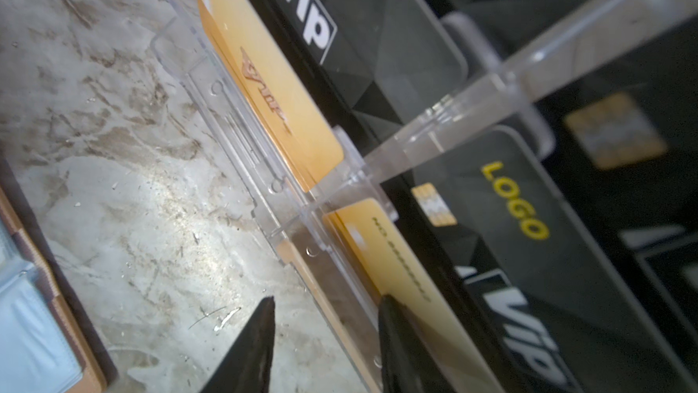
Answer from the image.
Counting only the direction the gripper points, the gold credit card at (297, 127) is ahead of the jaw tips by 0.02m.
Centering the claw on the gold credit card at (297, 127) means moving it 0.01m left and 0.06m up.
